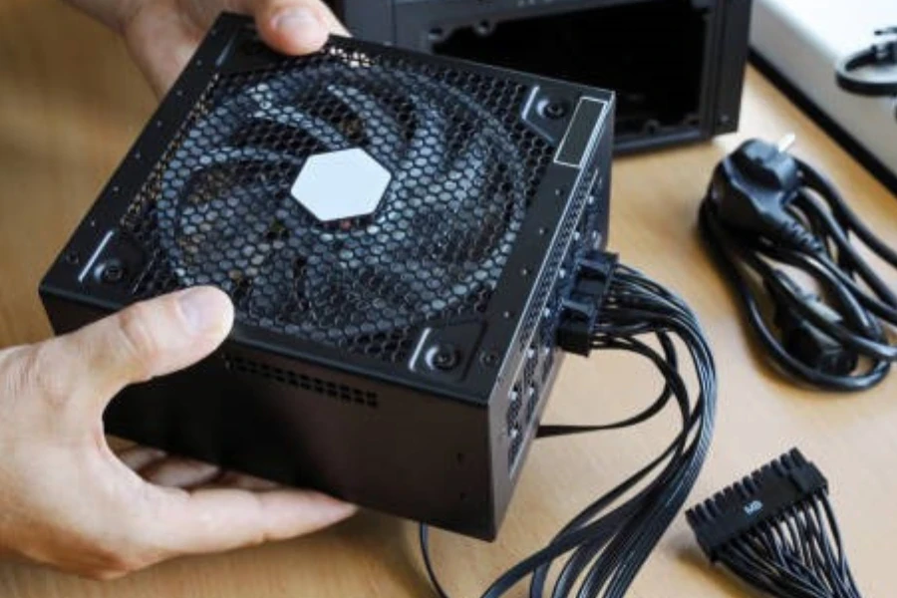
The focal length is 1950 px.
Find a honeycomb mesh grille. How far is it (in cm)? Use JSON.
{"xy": [350, 257], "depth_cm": 62.8}
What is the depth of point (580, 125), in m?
0.66
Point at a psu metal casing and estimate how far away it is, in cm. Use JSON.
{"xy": [367, 294], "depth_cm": 62.0}
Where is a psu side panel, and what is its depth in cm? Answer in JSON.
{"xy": [313, 429], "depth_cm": 63.1}
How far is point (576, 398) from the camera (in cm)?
73.4
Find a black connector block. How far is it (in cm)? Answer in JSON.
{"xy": [754, 501], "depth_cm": 67.8}
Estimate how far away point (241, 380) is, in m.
0.62
